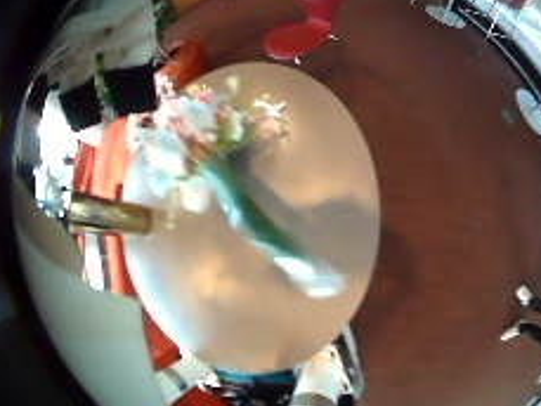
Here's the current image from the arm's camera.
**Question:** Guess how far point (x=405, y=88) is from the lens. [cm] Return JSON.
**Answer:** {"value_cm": 96.4}

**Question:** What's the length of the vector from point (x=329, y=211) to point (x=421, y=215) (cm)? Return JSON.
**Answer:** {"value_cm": 99.0}

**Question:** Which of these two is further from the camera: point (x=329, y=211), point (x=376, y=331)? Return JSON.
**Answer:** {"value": "point (x=376, y=331)"}

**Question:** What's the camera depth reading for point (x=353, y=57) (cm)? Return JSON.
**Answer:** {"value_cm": 118.9}

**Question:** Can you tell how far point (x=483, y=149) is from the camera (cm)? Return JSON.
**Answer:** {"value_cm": 64.0}

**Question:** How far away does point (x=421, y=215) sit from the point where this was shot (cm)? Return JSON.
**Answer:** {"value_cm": 85.7}

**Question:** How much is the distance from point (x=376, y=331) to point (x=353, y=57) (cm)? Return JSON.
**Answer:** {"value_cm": 227.1}

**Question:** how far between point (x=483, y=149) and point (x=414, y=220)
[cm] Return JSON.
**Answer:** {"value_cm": 86.5}

